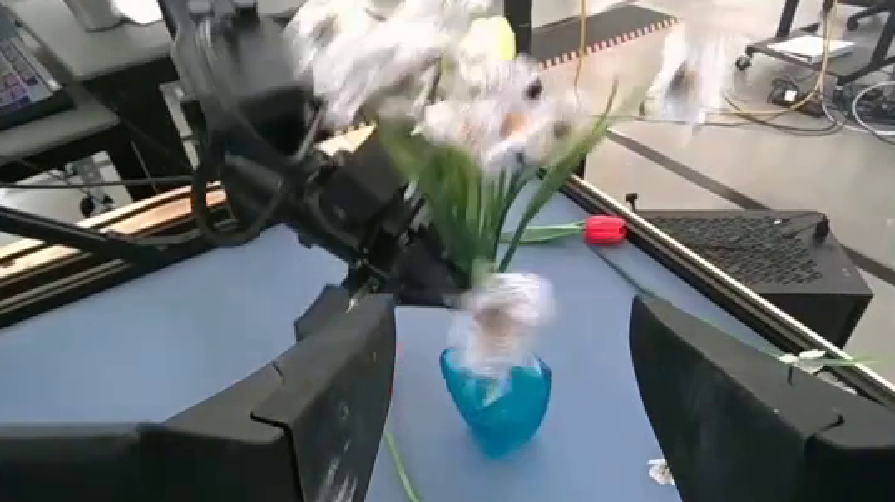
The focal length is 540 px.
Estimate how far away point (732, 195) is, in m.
2.141
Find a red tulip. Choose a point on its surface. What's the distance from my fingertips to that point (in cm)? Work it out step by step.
Where the fingertips would meet: pixel (520, 320), depth ≈ 10.9 cm
Red tulip: pixel (604, 226), depth ≈ 63.9 cm
Ahead = object depth - fingertip depth = 63.9 - 10.9 = 53.0 cm
Right of the fingertips ≈ 15.2 cm
Down from the fingertips ≈ -2.1 cm
Distance = √(ahead² + right² + down²) = √(53.0² + 15.2² + (-2.1)²) = 55.2 cm
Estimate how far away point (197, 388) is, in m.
0.527
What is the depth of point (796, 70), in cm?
287.5
